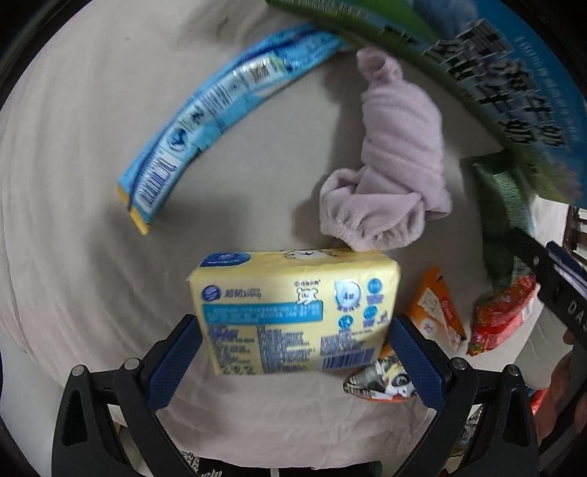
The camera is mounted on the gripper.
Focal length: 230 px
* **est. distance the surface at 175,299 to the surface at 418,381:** 12.6 cm
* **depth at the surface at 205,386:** 12.1 cm
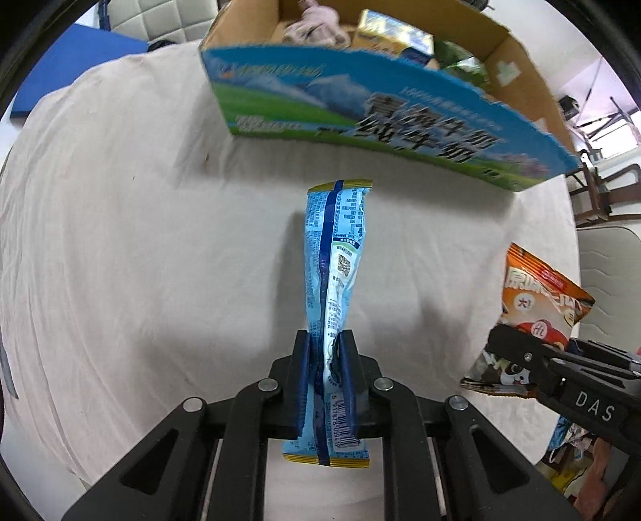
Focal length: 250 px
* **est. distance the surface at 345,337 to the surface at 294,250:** 11.8 cm
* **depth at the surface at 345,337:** 10.9 cm
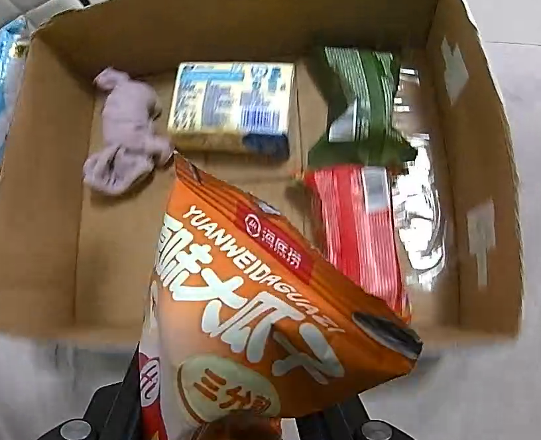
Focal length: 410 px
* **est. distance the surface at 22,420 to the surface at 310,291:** 38.9 cm
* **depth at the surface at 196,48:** 33.0 cm
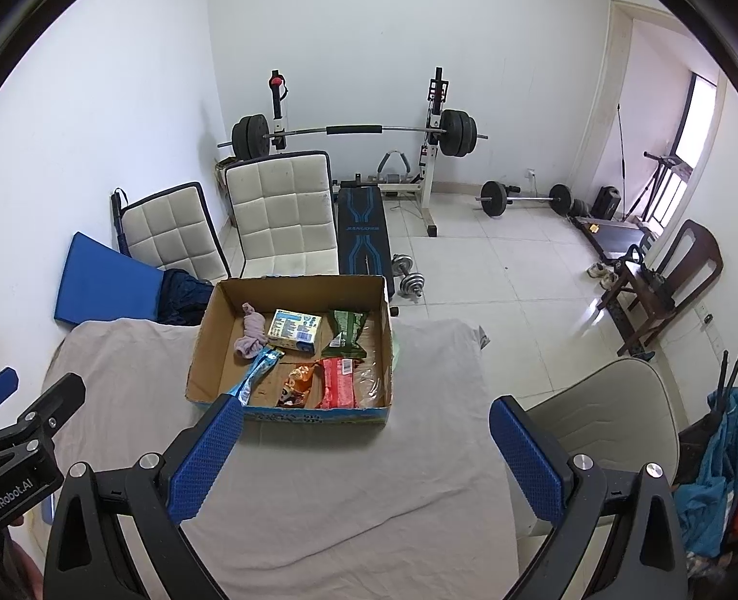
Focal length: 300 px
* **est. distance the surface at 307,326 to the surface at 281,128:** 156.0 cm
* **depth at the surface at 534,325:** 148.8 cm
